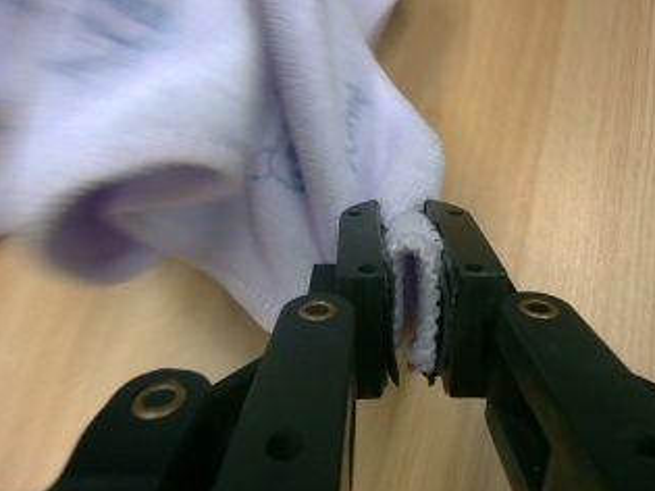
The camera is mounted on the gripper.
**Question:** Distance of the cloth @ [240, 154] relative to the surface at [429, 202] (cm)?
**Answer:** 4.8 centimeters

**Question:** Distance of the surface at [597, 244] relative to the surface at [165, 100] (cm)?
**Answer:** 12.0 centimeters

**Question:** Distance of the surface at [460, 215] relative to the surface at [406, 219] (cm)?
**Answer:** 1.3 centimeters

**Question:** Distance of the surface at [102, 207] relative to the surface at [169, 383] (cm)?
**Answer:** 5.7 centimeters

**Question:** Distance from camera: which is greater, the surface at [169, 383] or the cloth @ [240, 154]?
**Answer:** the cloth @ [240, 154]

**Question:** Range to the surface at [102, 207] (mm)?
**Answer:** 106 millimeters

